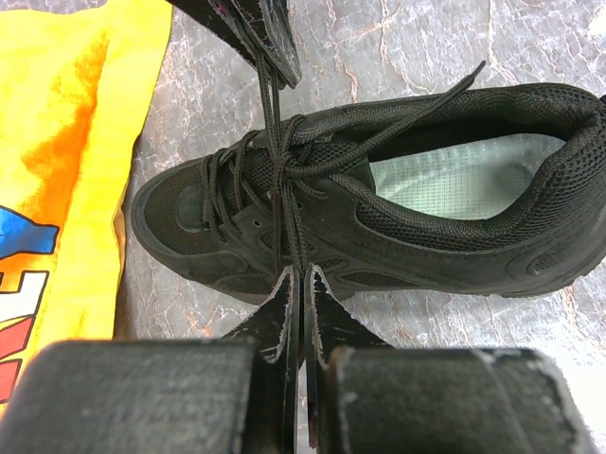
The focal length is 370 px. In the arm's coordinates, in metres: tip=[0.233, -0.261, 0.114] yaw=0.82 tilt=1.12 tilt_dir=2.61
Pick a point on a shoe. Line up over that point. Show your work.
Shoe: at (457, 191)
Where the gripper would land: (338, 279)
Gap right in the picture ≈ 0.058 m
Gap up in the picture ≈ 0.043 m
Picture right, in the arm's axes = (cos(yaw), sin(yaw)) = (cos(0.82), sin(0.82)) = (0.682, 0.731)
Picture up, in the arm's axes = (-sin(yaw), cos(yaw)) = (-0.731, 0.682)
Move = gap right * picture right + gap up * picture up = 0.058 * (0.682, 0.731) + 0.043 * (-0.731, 0.682) = (0.008, 0.072) m
New position = tip + move = (0.233, -0.261) + (0.008, 0.072) = (0.241, -0.189) m
Distance to move = sqrt(0.008^2 + 0.072^2) = 0.072 m
Lined up to begin with (within 0.02 m)? 0.072 >= 0.02, so no
